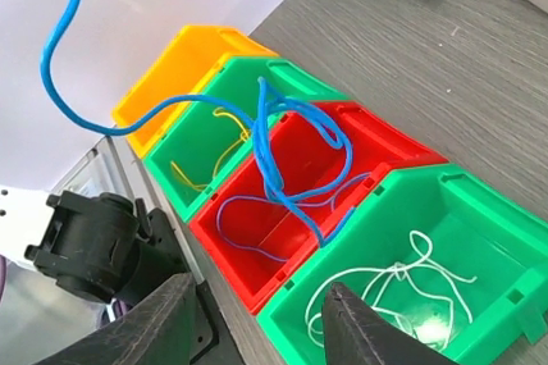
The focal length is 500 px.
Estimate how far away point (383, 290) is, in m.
0.382
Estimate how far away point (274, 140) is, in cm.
41.7
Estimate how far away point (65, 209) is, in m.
0.418
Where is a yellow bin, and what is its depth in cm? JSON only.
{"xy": [200, 50], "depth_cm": 59.4}
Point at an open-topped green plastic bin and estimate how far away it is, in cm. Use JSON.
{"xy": [503, 308], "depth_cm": 26.2}
